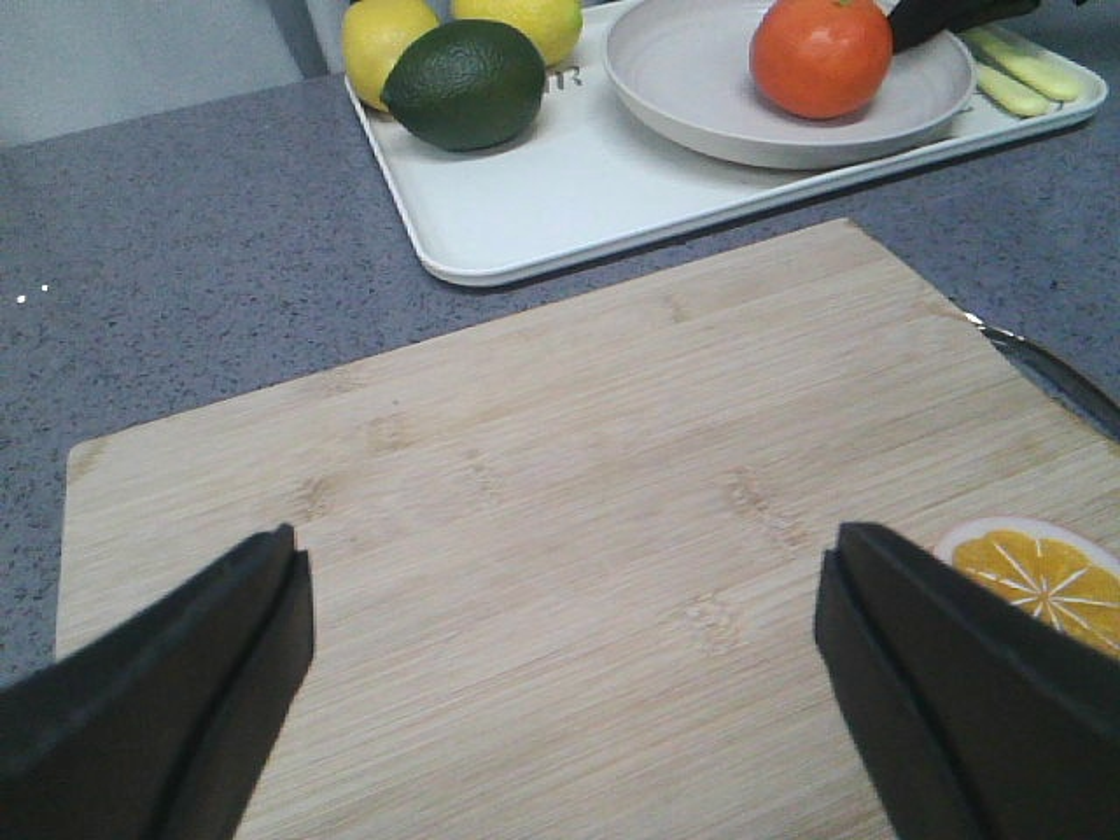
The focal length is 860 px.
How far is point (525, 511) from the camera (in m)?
0.28
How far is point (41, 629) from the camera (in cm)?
28.0
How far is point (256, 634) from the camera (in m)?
0.09
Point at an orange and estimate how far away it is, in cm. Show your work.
Pixel: (818, 51)
Opposite edges: (749, 59), (889, 59)
Size in the image = 889 - 749 = 140 px
Real size ≈ 7.0 cm
Depth = focal length × real size / size in the image = 860 × 7.0 / 140 = 43.0 cm
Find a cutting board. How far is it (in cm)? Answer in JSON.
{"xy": [566, 511], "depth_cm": 28.0}
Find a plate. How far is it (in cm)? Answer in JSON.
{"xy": [674, 56], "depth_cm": 54.9}
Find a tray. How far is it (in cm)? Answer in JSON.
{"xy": [592, 184], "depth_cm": 44.8}
